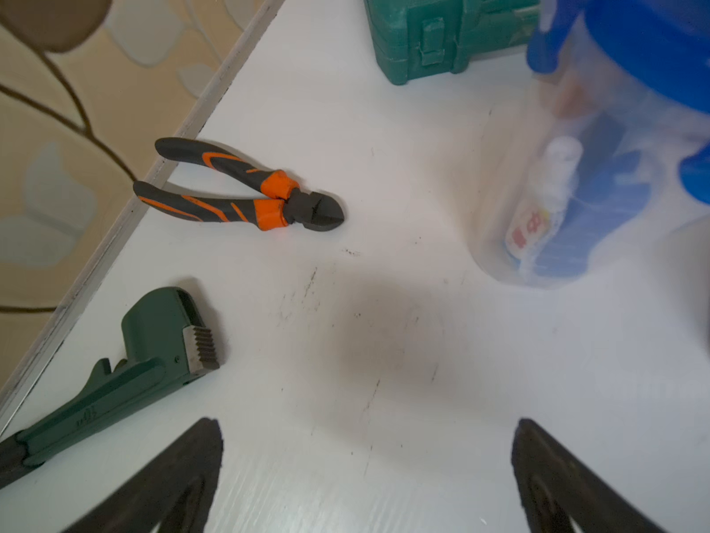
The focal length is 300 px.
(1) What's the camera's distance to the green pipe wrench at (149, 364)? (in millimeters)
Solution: 180 mm.
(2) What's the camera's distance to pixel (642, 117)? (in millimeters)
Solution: 64 mm.
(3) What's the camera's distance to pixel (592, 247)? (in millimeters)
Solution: 119 mm.
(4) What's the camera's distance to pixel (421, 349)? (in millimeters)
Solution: 180 mm.
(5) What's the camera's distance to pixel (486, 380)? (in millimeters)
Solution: 170 mm.
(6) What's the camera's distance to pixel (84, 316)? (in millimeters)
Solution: 219 mm.
